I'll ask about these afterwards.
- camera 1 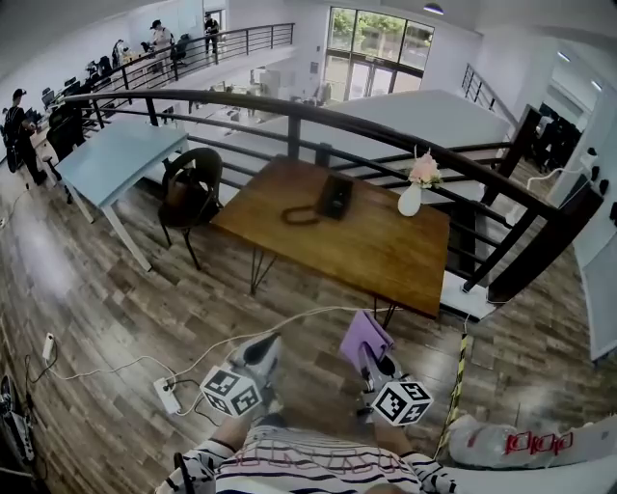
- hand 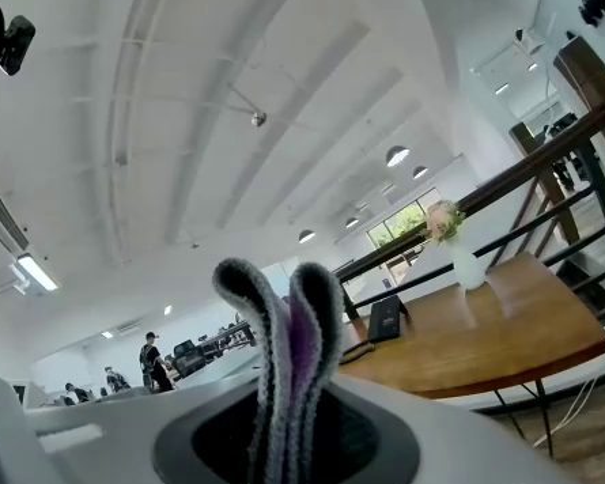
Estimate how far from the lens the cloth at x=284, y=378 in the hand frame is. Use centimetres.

It's 7.0 centimetres away.

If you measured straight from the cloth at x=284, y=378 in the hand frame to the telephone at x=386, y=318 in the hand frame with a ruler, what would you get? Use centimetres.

Estimated: 95.3 centimetres.

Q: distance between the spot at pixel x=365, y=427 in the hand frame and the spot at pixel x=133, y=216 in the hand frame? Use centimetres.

approx 530.2 centimetres

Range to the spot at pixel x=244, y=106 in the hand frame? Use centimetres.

Depth: 335.9 centimetres.

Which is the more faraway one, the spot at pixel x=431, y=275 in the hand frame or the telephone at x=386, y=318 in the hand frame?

The spot at pixel x=431, y=275 in the hand frame, by depth.

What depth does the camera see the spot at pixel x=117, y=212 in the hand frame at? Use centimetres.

Roughly 319.0 centimetres.

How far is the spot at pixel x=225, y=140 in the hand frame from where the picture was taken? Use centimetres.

Estimated at 377.3 centimetres.

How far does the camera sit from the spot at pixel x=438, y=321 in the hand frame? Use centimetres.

It's 71.8 centimetres away.

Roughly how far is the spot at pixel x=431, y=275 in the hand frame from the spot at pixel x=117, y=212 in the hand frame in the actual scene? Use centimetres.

Looks like 486.4 centimetres.

